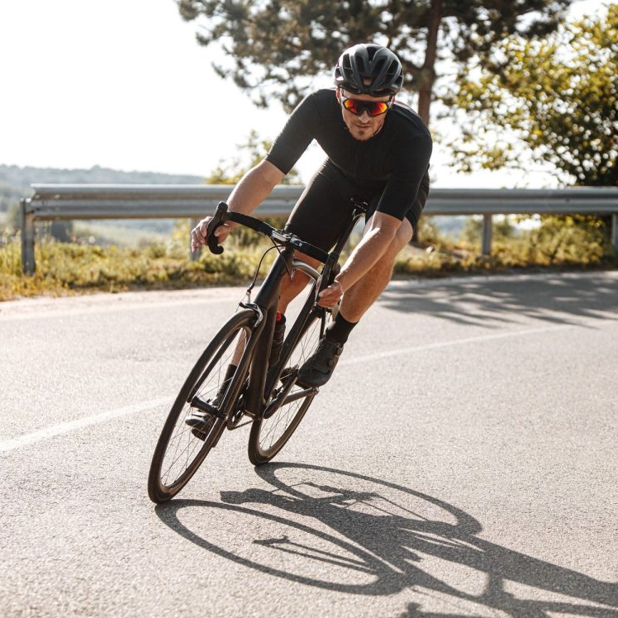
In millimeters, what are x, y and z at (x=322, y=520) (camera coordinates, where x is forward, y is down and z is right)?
(4101, 903, 58)

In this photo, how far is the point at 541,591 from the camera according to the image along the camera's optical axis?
3.48 meters

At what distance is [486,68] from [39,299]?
43.1 ft

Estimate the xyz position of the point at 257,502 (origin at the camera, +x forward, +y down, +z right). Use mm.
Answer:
(4256, 857, -229)

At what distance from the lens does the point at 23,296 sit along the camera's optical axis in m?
9.47

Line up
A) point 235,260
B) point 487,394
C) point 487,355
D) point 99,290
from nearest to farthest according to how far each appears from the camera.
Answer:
point 487,394, point 487,355, point 99,290, point 235,260

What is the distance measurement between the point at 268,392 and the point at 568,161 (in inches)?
597

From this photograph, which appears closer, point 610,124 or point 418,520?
point 418,520

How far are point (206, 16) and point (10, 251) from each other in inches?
401

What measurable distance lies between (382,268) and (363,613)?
6.89ft

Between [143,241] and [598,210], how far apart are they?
24.6 feet

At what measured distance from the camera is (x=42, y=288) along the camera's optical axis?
983 cm

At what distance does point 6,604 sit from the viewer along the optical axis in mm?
3066

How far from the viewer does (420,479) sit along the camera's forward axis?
4.74 m

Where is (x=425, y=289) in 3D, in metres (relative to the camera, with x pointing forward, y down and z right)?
(11.63, -0.23, 1.40)

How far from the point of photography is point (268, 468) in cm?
481

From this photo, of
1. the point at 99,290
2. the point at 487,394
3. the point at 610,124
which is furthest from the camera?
the point at 610,124

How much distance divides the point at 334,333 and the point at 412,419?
3.91ft

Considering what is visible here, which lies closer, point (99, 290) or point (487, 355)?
point (487, 355)

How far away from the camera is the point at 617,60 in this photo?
1876 centimetres

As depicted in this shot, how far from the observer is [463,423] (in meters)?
5.85

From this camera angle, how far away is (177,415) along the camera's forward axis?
13.0 ft

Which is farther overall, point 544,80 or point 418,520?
point 544,80
